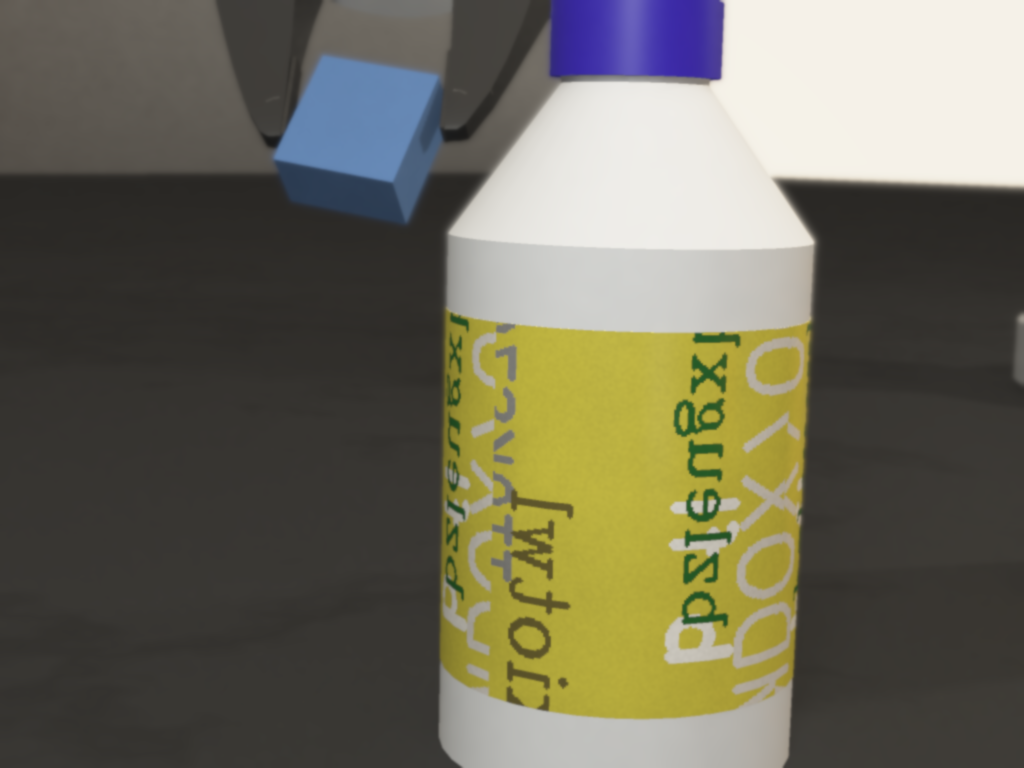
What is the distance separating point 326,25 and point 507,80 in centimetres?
421.6

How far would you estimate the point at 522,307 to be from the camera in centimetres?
26.3

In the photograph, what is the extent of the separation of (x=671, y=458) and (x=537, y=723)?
5.0cm

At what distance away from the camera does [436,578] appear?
40.5 cm

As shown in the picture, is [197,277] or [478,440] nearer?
[478,440]

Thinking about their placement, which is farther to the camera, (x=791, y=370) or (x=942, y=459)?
(x=942, y=459)

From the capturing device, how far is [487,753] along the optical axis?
10.95 inches

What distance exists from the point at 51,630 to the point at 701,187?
182mm

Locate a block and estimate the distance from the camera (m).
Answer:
(362, 139), 0.381 m

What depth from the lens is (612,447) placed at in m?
0.261

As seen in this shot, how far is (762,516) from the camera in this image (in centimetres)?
27.1

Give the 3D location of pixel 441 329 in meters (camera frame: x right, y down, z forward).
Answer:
(-0.040, -0.031, 0.927)

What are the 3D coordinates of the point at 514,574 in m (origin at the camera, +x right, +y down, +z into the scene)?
(0.000, 0.032, 0.270)

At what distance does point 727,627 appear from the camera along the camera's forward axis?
269 millimetres

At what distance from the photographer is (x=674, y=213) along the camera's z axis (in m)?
0.259

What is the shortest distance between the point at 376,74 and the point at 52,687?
16.2 centimetres

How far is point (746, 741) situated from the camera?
276 millimetres

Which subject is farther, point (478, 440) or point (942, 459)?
point (942, 459)
